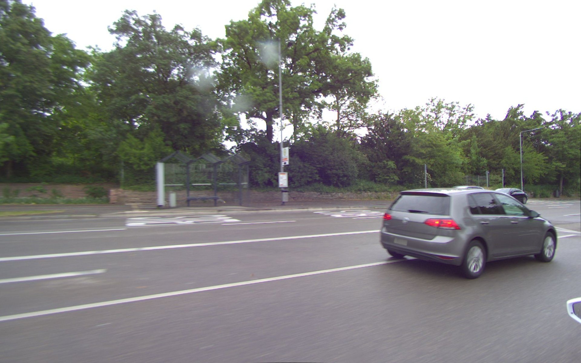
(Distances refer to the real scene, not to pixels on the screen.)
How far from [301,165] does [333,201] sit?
4724 millimetres

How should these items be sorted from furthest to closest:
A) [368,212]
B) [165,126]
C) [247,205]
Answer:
[165,126] → [247,205] → [368,212]

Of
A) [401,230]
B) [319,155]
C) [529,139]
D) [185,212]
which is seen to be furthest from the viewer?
[529,139]

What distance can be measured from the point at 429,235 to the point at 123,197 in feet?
63.0

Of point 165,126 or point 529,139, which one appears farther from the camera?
point 529,139

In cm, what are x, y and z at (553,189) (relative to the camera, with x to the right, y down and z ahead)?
(3634, 73, 4154)

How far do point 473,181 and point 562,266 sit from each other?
38.2 metres

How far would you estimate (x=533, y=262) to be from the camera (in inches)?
236

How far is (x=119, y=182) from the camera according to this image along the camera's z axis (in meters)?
19.3

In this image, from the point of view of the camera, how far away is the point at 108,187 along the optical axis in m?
21.8

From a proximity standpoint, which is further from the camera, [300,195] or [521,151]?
[521,151]

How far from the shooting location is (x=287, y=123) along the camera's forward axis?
38.5 metres

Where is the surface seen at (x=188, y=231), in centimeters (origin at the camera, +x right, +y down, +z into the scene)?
(-308, 136, 880)

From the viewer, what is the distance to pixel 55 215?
11058 millimetres

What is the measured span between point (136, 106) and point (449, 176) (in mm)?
30687

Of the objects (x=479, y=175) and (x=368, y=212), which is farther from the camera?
(x=479, y=175)

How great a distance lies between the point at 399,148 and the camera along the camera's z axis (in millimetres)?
30501

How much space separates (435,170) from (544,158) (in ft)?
71.3

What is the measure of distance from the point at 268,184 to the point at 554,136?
41075 mm

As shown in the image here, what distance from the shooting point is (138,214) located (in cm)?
1240

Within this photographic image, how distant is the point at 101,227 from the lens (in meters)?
9.18

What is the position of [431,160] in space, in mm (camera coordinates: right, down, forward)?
(14501, -2325, 31106)

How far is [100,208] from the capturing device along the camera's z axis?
46.1 ft
